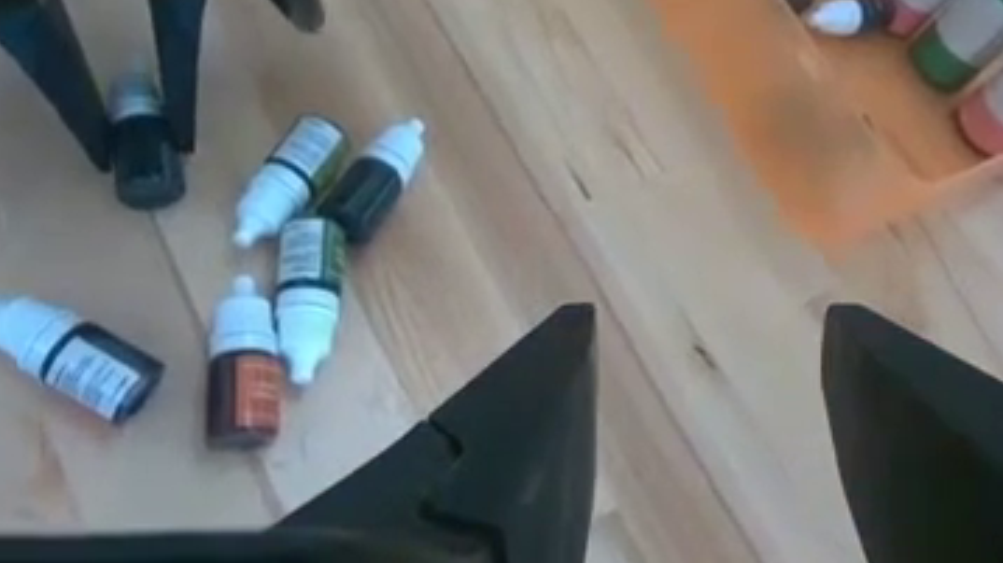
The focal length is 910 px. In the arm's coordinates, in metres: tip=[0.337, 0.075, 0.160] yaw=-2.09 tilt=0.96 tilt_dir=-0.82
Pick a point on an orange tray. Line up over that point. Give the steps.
Orange tray: at (763, 93)
Where the gripper would land: (409, 553)
Error right in the picture ~ 0.113 m
Error up in the picture ~ 0.174 m
Picture right, in the arm's axes = (cos(yaw), sin(yaw)) = (cos(-2.09), sin(-2.09)) = (-0.496, -0.868)
Picture up, in the arm's axes = (-sin(yaw), cos(yaw)) = (0.868, -0.496)
Move = error right * picture right + error up * picture up = 0.113 * (-0.496, -0.868) + 0.174 * (0.868, -0.496) = (0.095, -0.184) m
New position = tip + move = (0.337, 0.075) + (0.095, -0.184) = (0.432, -0.109) m
Distance to move = sqrt(0.095**2 + (-0.184)**2) = 0.207 m
Lined up before moving (within 0.02 m)? 0.207 >= 0.02, so no
